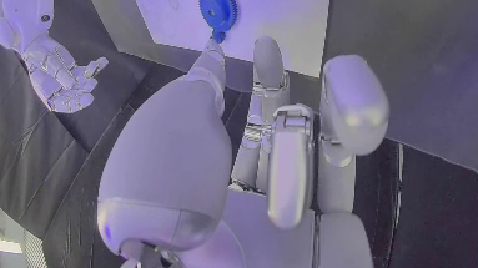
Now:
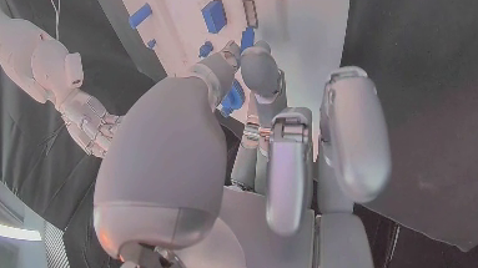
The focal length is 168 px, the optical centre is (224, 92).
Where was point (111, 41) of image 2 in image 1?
[91, 31]
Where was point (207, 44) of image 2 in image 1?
out of view
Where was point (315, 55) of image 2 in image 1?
out of view
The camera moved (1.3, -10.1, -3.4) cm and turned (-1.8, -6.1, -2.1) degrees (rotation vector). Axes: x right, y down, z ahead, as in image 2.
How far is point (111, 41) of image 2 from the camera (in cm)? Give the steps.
In image 1: (91, 31)
Lens distortion: too large to triangulate
Depth by eye ~ 99.0 cm
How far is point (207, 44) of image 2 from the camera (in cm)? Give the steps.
In image 1: out of view, so can't triangulate
Depth by eye ~ 21.4 cm
